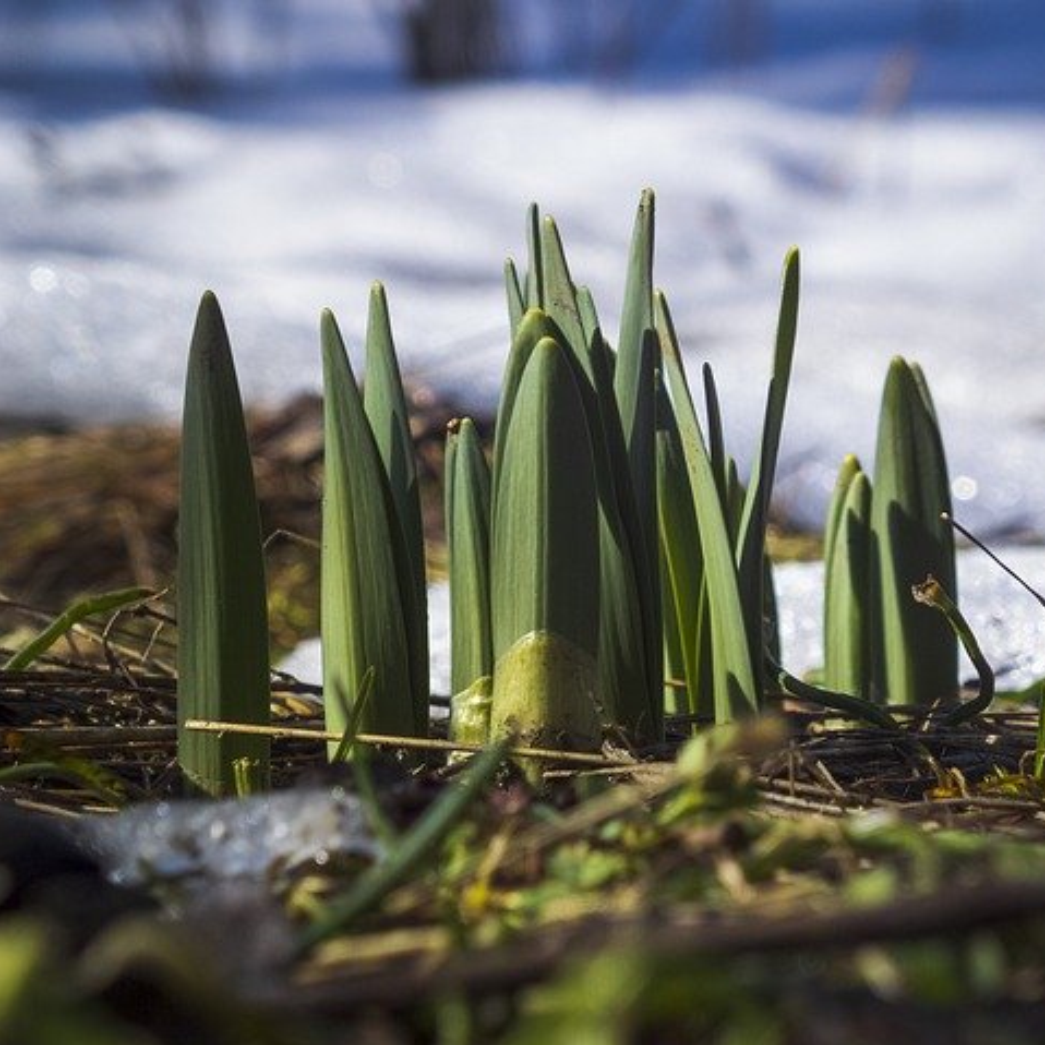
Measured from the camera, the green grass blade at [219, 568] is 51.1 cm away.
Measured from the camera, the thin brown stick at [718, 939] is 35.0 cm away.
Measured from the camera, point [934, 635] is 62.2 cm away.
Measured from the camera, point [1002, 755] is 56.0 cm away.
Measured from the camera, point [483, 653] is 54.9 cm away.
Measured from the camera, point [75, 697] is 58.1 cm away.
